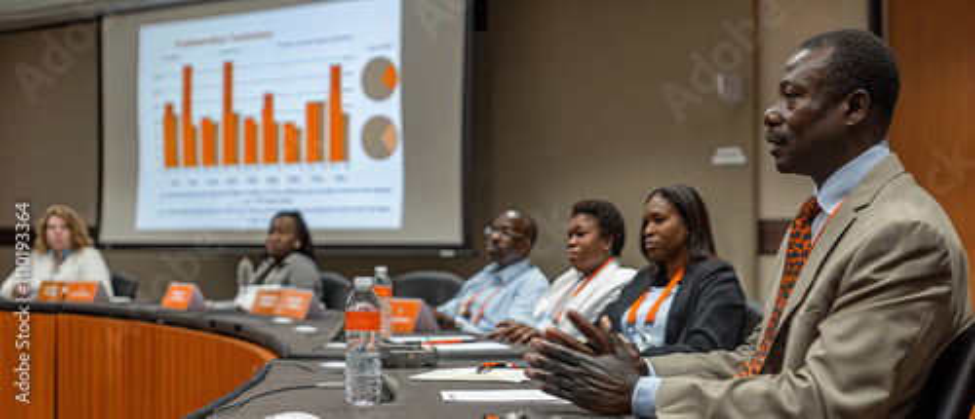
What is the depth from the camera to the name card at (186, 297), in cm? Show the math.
Edges: (160, 303), (206, 306)
Actual size parallel to the image plane: about 21.2 cm
Size in the image = sqrt((206 - 160)^2 + (306 - 303)^2) = 46 px
Focal length: about 880 px
Depth = focal length * actual size / size in the image = 880 * 21.2 / 46 = 405.6 cm
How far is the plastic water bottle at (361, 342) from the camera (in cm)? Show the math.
Edges: (362, 276), (363, 406)
Actual size parallel to the image plane: about 25.9 cm
Size in the image = sqrt((363 - 362)^2 + (406 - 276)^2) = 130 px
Depth = focal length * actual size / size in the image = 880 * 25.9 / 130 = 175.3 cm
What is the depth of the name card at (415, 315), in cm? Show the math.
Edges: (391, 317), (434, 317)
Actual size parallel to the image plane: about 16.1 cm
Size in the image = 434 - 391 = 43 px
Depth = focal length * actual size / size in the image = 880 * 16.1 / 43 = 329.5 cm
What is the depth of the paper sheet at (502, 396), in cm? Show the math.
Edges: (440, 396), (554, 396)
Actual size parallel to the image plane: about 22.1 cm
Size in the image = 554 - 440 = 114 px
Depth = focal length * actual size / size in the image = 880 * 22.1 / 114 = 170.6 cm
